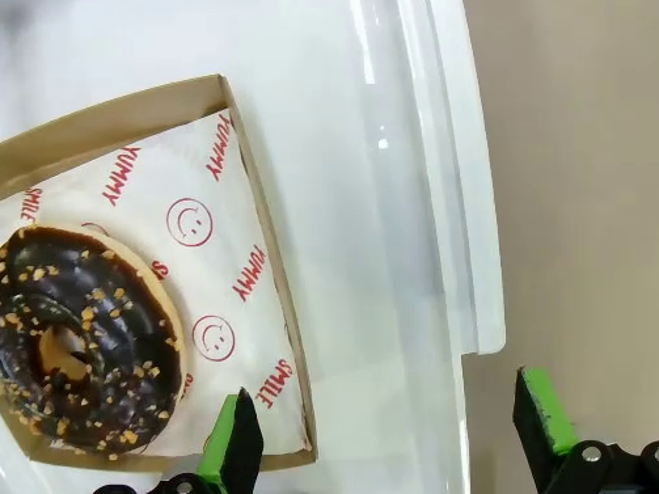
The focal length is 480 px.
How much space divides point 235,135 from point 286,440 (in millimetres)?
118

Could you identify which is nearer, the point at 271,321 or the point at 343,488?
the point at 271,321

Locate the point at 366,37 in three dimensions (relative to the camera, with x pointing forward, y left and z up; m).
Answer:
(0.141, -0.011, 0.067)

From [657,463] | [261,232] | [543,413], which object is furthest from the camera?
[261,232]

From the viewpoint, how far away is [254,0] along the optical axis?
140 millimetres

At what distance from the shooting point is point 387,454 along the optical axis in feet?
0.619

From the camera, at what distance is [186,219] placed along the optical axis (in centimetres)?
16.3

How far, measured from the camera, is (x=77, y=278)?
0.144 meters

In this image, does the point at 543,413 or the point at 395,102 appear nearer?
the point at 543,413

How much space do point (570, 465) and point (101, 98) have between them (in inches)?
7.09

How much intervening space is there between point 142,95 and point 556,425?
0.152m

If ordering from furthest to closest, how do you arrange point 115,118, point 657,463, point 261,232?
point 261,232 > point 115,118 > point 657,463

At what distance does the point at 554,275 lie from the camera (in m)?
0.169

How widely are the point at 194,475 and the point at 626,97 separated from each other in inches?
7.36

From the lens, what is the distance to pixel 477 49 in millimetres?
147

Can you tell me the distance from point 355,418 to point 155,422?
7.9cm

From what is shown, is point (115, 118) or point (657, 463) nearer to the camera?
point (657, 463)

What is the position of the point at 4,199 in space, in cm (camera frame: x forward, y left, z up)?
(16.2, 13.3, 2.0)

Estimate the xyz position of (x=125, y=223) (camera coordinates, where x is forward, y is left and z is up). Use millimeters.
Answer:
(165, 75, 9)

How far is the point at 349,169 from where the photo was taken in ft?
0.510

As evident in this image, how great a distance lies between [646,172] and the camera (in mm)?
155

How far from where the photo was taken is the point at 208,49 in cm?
14.5

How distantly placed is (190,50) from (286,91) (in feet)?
0.117
